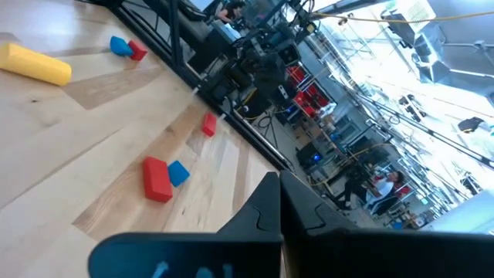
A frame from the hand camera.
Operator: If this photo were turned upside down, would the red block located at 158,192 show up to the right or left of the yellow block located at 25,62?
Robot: left
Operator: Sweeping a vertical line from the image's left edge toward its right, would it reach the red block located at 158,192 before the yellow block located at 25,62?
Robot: no
